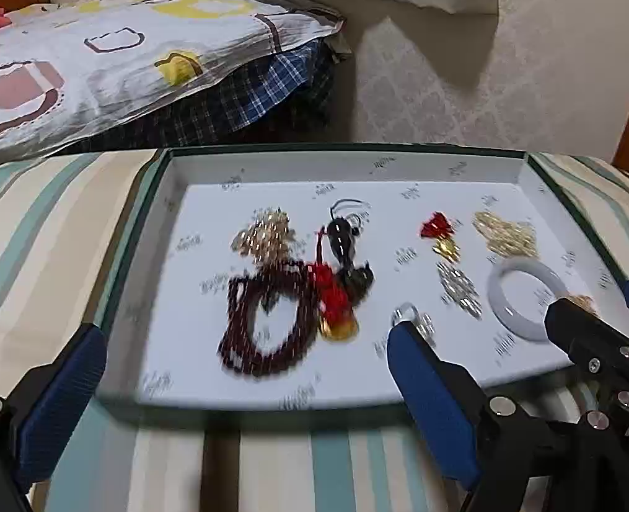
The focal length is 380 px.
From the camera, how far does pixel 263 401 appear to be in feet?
0.578

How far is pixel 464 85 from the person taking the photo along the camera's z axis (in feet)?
2.461

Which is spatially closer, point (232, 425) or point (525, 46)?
point (232, 425)

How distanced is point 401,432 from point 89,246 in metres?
0.234

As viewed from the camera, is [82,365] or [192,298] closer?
[82,365]

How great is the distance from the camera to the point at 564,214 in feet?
0.891

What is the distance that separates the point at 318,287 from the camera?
0.705ft

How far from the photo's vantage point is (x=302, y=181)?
0.310m

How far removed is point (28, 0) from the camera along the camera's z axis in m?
1.445

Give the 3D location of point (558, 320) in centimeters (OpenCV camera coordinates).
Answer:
(10.0, 2.7, 13.0)

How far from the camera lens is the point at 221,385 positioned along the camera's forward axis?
0.180 m

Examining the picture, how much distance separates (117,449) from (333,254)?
17.4 centimetres

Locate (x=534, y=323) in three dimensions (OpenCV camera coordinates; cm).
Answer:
(14.1, 4.4, 21.0)

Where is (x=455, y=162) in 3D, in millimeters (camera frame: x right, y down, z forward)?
(127, -79, 315)

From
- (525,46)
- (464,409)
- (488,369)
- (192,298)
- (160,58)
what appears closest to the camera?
(464,409)

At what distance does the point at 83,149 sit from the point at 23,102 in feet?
0.428

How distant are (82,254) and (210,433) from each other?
160 mm

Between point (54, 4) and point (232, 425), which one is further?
point (54, 4)

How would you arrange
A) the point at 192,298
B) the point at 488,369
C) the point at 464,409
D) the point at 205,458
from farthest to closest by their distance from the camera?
the point at 192,298
the point at 488,369
the point at 205,458
the point at 464,409

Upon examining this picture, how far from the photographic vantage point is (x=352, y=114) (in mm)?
982

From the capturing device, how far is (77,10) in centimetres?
96.5

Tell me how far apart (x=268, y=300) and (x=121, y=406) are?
10.3 cm

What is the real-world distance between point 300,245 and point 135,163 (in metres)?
0.196
